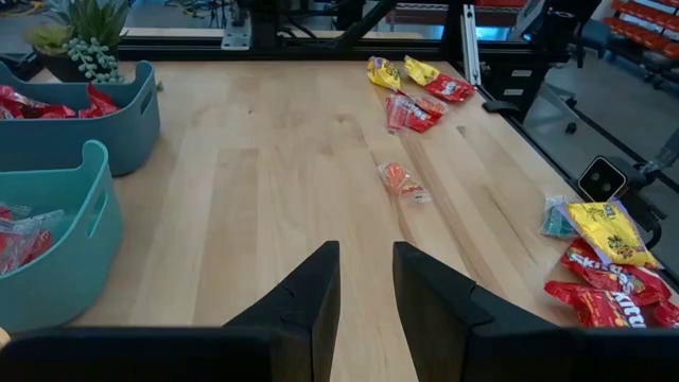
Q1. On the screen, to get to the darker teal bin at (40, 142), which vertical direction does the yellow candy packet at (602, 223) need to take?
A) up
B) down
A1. A

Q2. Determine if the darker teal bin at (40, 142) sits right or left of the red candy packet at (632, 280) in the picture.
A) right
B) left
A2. B

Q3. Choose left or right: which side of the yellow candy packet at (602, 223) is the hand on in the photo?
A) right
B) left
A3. B

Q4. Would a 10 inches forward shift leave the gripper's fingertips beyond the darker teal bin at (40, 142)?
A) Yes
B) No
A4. A

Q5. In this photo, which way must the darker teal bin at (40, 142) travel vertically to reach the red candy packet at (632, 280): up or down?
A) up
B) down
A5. B

